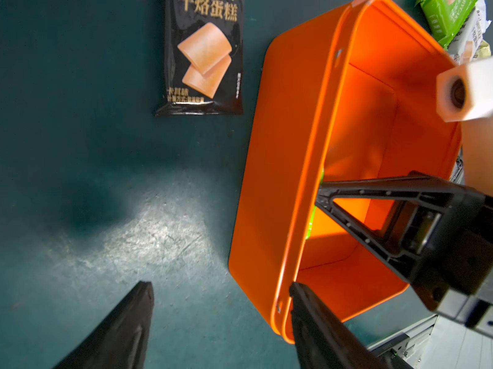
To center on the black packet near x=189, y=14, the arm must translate left.
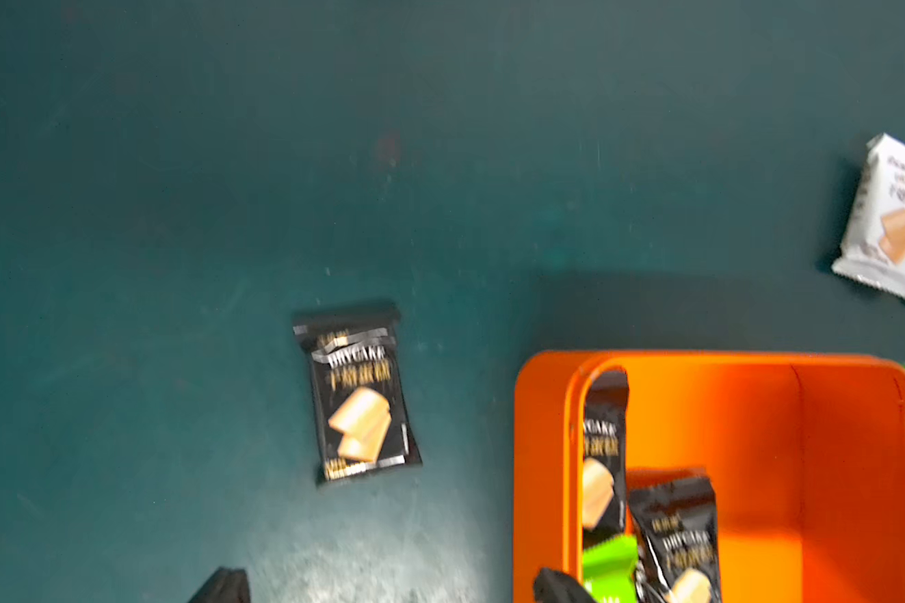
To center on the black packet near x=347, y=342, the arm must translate left.
